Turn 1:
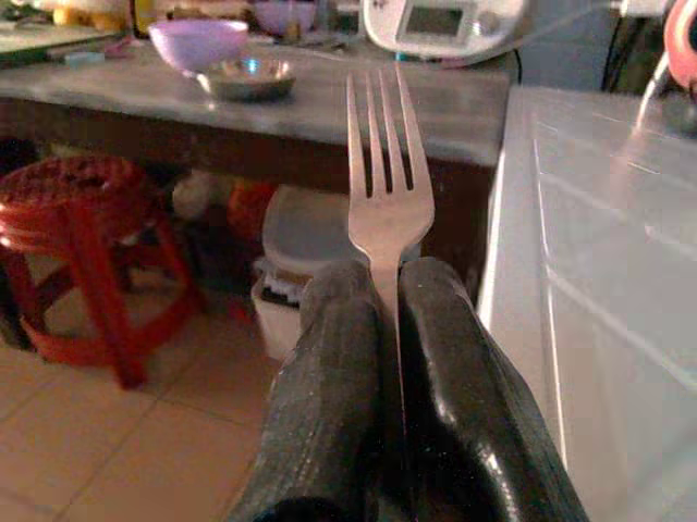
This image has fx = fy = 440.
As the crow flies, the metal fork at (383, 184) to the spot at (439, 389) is 7.4 centimeters.
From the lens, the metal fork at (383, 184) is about 12.3 centimeters away.
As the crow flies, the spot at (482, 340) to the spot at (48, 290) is 119.7 centimeters.
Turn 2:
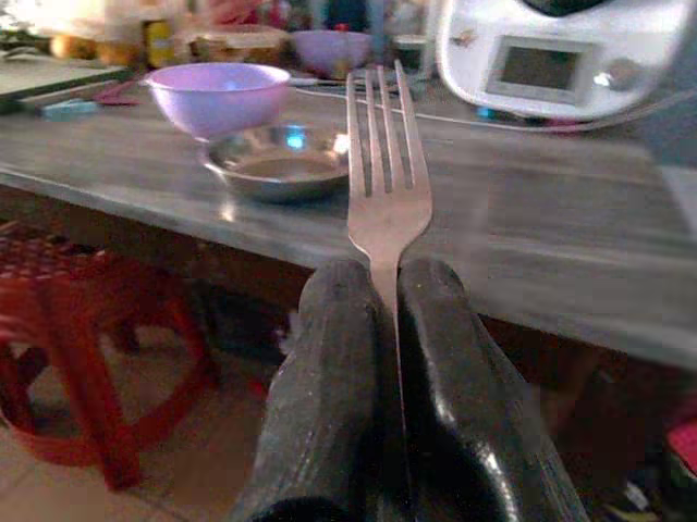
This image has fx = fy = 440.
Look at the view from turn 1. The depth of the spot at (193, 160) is 54.3 centimeters.
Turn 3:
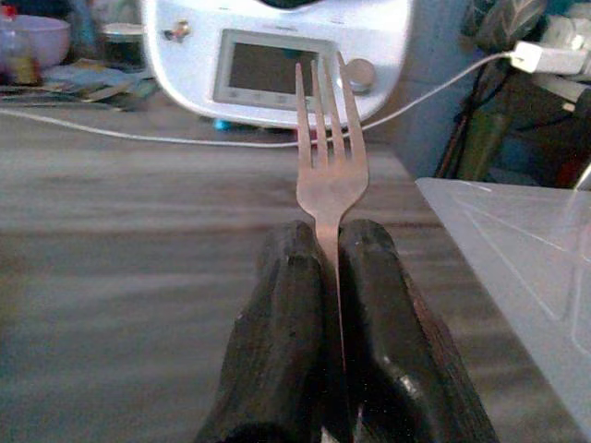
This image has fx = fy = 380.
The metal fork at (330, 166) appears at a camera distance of 12.1 centimeters.
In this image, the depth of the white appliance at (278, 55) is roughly 39.8 centimeters.
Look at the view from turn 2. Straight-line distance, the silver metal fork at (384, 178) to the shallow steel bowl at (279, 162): 28.3 centimeters.
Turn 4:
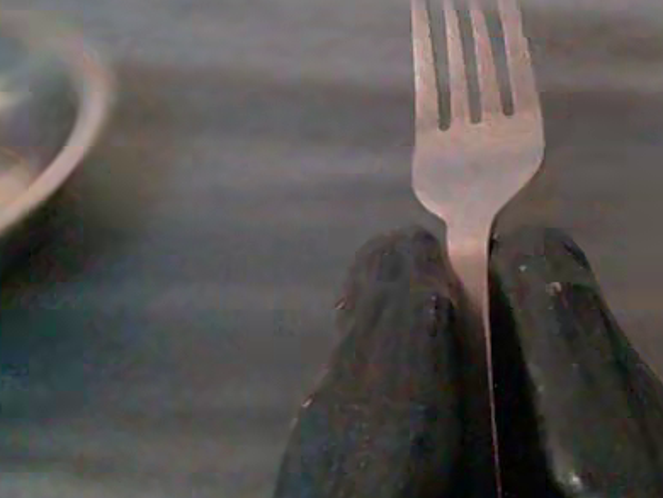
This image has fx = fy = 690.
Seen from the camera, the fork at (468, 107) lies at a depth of 12.0 centimeters.
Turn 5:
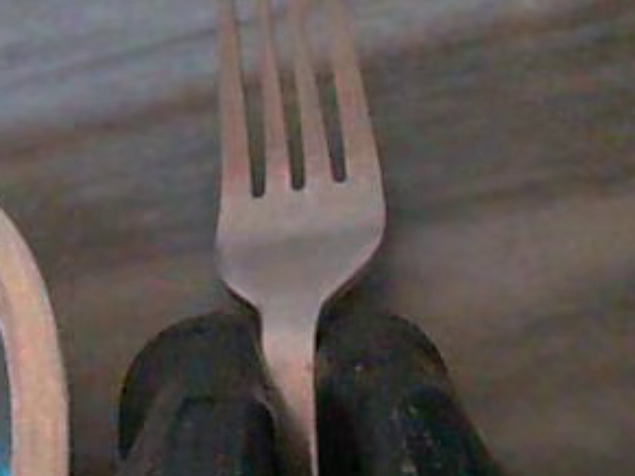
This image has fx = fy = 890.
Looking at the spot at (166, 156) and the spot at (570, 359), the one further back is the spot at (166, 156).
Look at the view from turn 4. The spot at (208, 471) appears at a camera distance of 13.1 centimeters.
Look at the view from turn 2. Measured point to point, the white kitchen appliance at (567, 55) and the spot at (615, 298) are 39.3 centimeters apart.
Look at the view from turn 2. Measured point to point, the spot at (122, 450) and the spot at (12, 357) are 28.0 centimeters apart.
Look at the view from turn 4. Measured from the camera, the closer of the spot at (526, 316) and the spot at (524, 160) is the spot at (526, 316).
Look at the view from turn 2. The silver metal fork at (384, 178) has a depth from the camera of 12.2 centimeters.
